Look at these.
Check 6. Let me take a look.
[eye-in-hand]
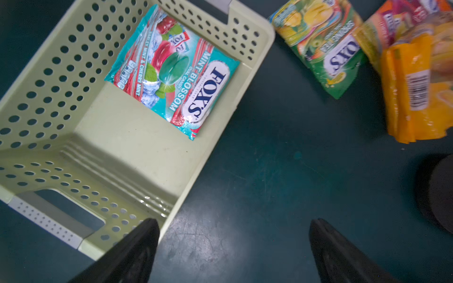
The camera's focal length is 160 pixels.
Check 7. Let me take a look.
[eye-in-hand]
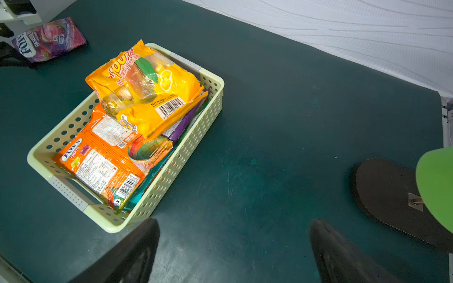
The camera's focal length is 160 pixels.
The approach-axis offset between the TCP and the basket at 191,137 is 20.5 cm.
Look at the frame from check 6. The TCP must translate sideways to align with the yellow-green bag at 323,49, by 14.6 cm right.
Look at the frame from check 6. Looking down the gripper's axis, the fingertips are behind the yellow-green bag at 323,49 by 22.8 cm.
